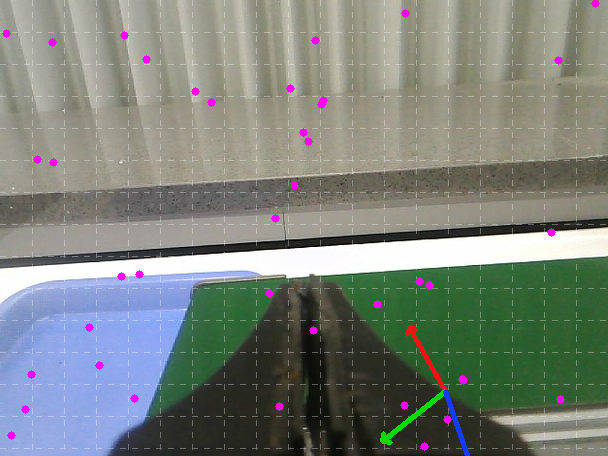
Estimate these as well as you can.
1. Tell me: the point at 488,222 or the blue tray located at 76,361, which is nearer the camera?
The blue tray located at 76,361.
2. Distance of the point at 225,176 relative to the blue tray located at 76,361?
About 237 mm.
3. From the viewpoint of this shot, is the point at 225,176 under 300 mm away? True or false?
False.
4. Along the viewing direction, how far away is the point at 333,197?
About 532 mm.
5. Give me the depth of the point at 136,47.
About 949 mm.
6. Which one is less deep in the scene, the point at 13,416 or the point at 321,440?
The point at 321,440.
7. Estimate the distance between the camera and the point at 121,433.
About 321 mm.
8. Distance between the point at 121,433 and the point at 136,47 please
About 818 mm.
